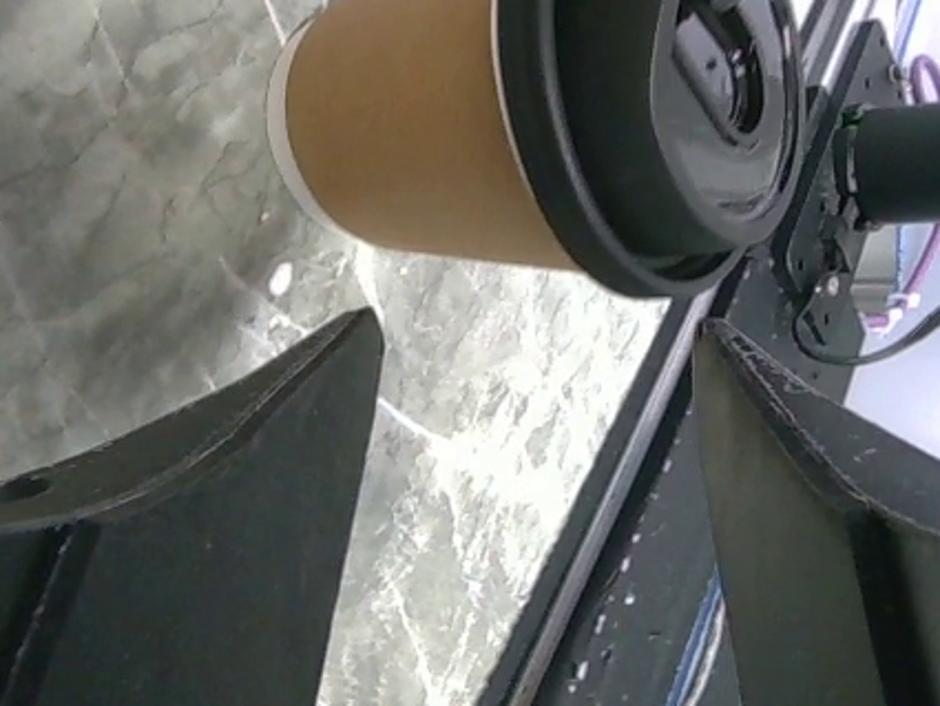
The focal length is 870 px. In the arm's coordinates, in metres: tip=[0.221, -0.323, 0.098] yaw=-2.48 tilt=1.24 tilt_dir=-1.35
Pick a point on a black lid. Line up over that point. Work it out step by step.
Black lid: pixel (638, 71)
Going straight down, the gripper lands at: (258, 335)
Offset right in the image ≈ -0.004 m
Offset up in the image ≈ 0.040 m
Image right, in the arm's axes = (cos(yaw), sin(yaw)) = (cos(-2.48), sin(-2.48)) = (-0.789, -0.614)
Image up, in the arm's axes = (-sin(yaw), cos(yaw)) = (0.614, -0.789)
Move = offset right × image right + offset up × image up = -0.004 × (-0.789, -0.614) + 0.040 × (0.614, -0.789) = (0.028, -0.029) m
New position = tip + move = (0.221, -0.323) + (0.028, -0.029) = (0.249, -0.352) m
Distance to move = √(0.028² + (-0.029)²) = 0.040 m
Lined up before the move (within 0.02 m)? 0.040 ≥ 0.02, so no
